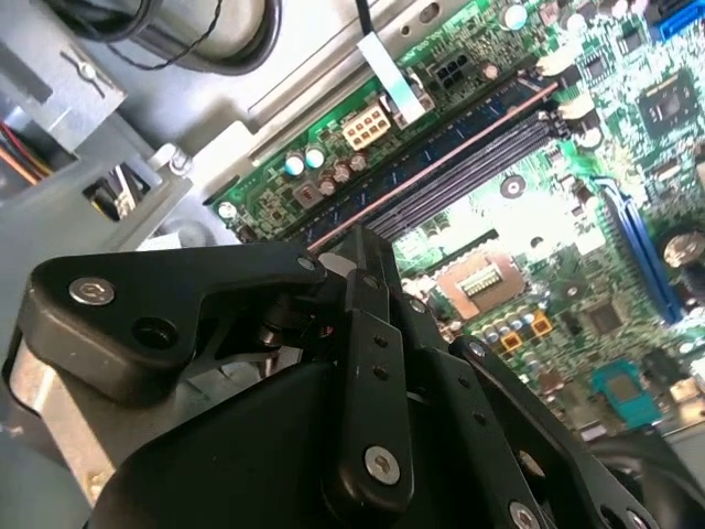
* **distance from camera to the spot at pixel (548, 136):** 19.1 centimeters
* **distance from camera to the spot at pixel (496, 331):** 25.0 centimeters
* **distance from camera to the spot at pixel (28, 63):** 14.0 centimeters
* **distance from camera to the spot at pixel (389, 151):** 19.6 centimeters
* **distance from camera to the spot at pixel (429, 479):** 7.1 centimeters
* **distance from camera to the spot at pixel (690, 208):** 21.6 centimeters
